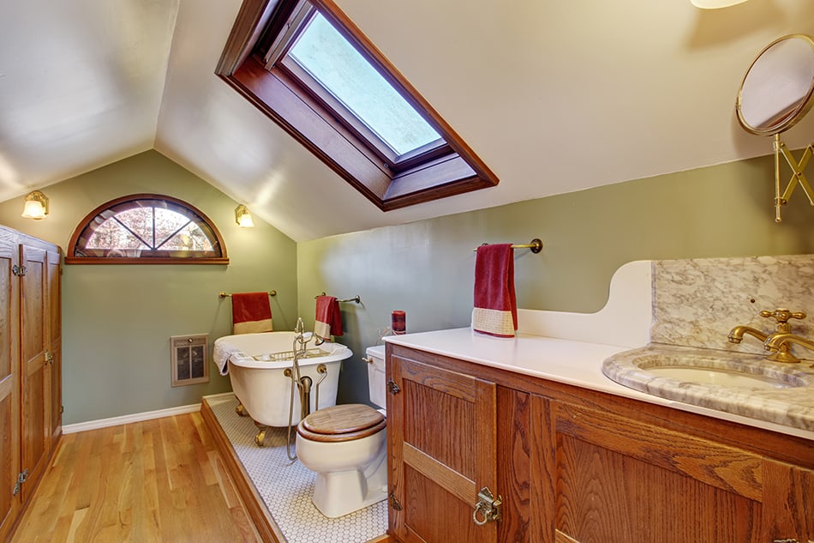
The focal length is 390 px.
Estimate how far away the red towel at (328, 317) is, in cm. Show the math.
Opposite edges: (328, 295), (328, 340)
Real size ≈ 35.7 cm
Size in pixels = 340 − 295 = 45 px
Distance = focal length × real size ÷ size in pixels = 390 × 35.7 ÷ 45 = 309.4 cm
